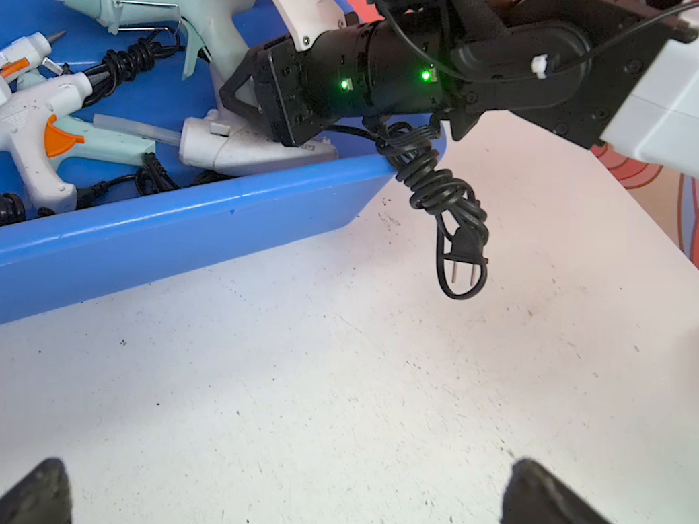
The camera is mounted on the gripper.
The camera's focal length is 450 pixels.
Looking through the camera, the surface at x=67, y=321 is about 30 cm away.
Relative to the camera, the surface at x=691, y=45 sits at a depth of 22 cm.
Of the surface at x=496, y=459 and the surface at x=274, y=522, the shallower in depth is the surface at x=274, y=522.
